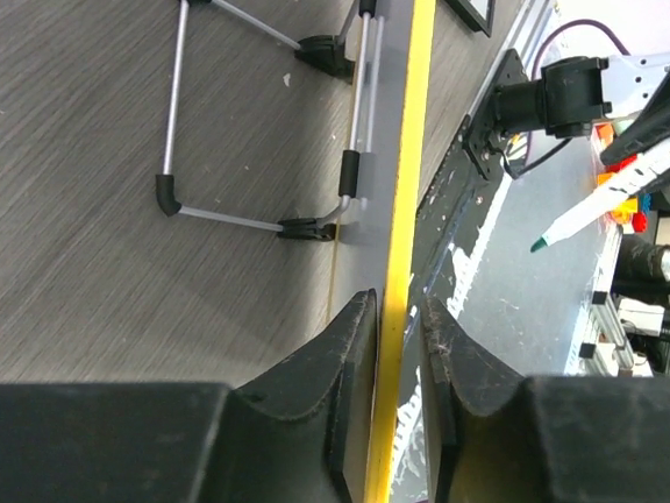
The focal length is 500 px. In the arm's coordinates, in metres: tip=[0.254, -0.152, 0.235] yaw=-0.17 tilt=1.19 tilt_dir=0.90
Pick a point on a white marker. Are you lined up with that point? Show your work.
White marker: at (669, 151)
Where the gripper would land if lowered vertically: (105, 292)
Gap right in the picture ~ 0.104 m
Gap up in the picture ~ 0.057 m
Picture right, in the arm's axes = (cos(yaw), sin(yaw)) = (cos(-0.17), sin(-0.17)) = (0.986, -0.169)
Picture up, in the arm's axes = (-sin(yaw), cos(yaw)) = (0.169, 0.986)
Move = gap right * picture right + gap up * picture up = 0.104 * (0.986, -0.169) + 0.057 * (0.169, 0.986) = (0.112, 0.039) m
New position = tip + move = (0.254, -0.152) + (0.112, 0.039) = (0.366, -0.113) m
Length of the move = sqrt(0.112**2 + 0.039**2) = 0.119 m
Lined up (within 0.02 m)? 0.119 >= 0.02, so no
